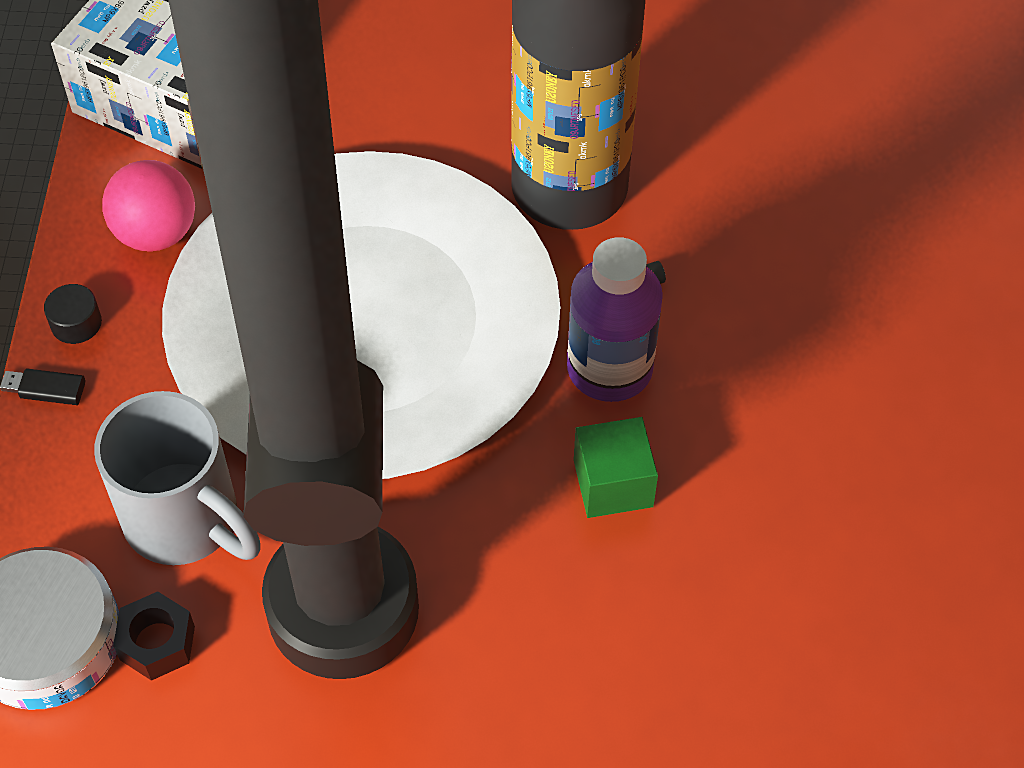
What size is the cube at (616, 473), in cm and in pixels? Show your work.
True size: about 5.3 cm
Opposite edges: (608, 422), (623, 511)
Apparent size = sqrt((623 - 608)^2 + (511 - 422)^2) = 90 px
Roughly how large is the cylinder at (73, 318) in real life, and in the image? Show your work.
True size: about 3.6 cm
Opposite edges: (63, 285), (81, 341)
Apparent size = sqrt((81 - 63)^2 + (341 - 285)^2) = 59 px
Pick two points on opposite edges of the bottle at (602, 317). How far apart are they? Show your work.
True size: about 5.0 cm
Opposite edges: (570, 315), (658, 323)
Apparent size = sqrt((658 - 570)^2 + (323 - 315)^2) = 88 px
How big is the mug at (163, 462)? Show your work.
True size: about 10.1 cm
Opposite edges: (138, 395), (199, 559)
Apparent size = sqrt((199 - 138)^2 + (559 - 395)^2) = 175 px
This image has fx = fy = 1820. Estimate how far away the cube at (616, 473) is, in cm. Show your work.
Distance = focal length * true size / apparent size = 1820 * 5.3 / 90 = 107.2 cm
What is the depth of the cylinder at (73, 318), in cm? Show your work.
Distance = focal length * true size / apparent size = 1820 * 3.6 / 59 = 111.1 cm
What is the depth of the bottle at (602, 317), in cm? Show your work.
Distance = focal length * true size / apparent size = 1820 * 5.0 / 88 = 103.4 cm
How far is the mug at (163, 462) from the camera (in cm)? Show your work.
Distance = focal length * true size / apparent size = 1820 * 10.1 / 175 = 105.0 cm
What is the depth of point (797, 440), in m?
1.078
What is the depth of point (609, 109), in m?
1.068
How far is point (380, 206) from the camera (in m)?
1.158
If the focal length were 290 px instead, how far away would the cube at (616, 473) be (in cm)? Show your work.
Distance = focal length * true size / apparent size = 290 * 5.3 / 90 = 17.1 cm
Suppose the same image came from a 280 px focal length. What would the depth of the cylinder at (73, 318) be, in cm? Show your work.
Distance = focal length * true size / apparent size = 280 * 3.6 / 59 = 17.1 cm
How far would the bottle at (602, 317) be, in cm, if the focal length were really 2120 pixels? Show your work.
Distance = focal length * true size / apparent size = 2120 * 5.0 / 88 = 120.5 cm
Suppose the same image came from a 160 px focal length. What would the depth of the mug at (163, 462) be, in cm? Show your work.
Distance = focal length * true size / apparent size = 160 * 10.1 / 175 = 9.2 cm
